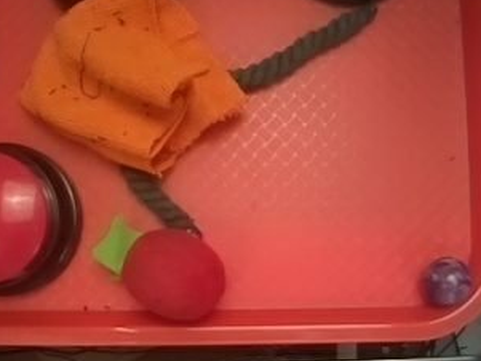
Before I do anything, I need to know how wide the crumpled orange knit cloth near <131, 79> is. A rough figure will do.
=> approx. 9 centimeters
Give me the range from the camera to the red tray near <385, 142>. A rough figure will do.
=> approx. 30 centimeters
